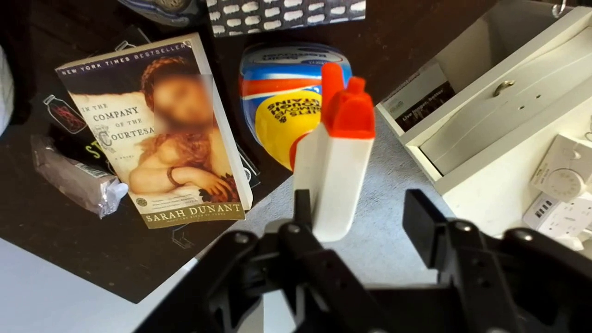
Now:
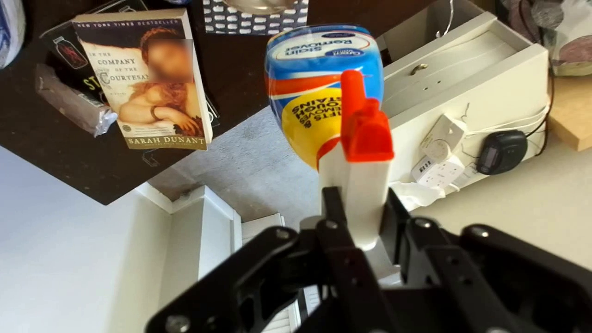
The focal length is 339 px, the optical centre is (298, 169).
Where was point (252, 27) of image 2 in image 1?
[283, 17]
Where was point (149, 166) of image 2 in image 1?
[181, 249]
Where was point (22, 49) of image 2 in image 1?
[14, 121]
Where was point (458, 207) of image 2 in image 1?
out of view
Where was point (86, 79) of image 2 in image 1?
[88, 146]
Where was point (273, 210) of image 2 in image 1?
hidden
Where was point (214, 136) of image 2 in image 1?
[256, 199]
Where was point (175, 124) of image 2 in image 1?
[201, 188]
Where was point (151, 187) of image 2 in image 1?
hidden
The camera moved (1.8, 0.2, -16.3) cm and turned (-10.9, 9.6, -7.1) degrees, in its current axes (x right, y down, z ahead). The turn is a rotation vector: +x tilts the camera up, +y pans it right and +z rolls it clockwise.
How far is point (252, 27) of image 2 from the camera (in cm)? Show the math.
Same point in image 1: (283, 17)
Lens distortion: small
Corrected for the turn = (283, 17) rotated by (10.9, -9.6, 7.1) degrees = (246, -77)
Parallax in y = -77 - 27 = -104 px
Pixels from centre = -77 - 169 = -246 px
Depth = (focal length * move down - pixels from centre * move ahead) / parallax = (339 * 0.2 - (-246) * (-16.3)) / (-104) = (67.8 - 4009.8) / (-104) = -3942 / (-104) = 37.9 cm
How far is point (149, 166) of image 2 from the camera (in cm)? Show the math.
Same point in image 1: (181, 249)
Lens distortion: small
Corrected for the turn = (181, 249) rotated by (10.9, -9.6, 7.1) degrees = (111, 167)
Parallax in x = 111 - 149 = -38 px
Pixels from centre = 111 - 298 = -187 px
Depth = (focal length * move right - pixels from centre * move ahead) / parallax = (339 * 1.8 - (-187) * (-16.3)) / (-38) = (610.2 - 3048.1) / (-38) = -2437.9 / (-38) = 64.2 cm
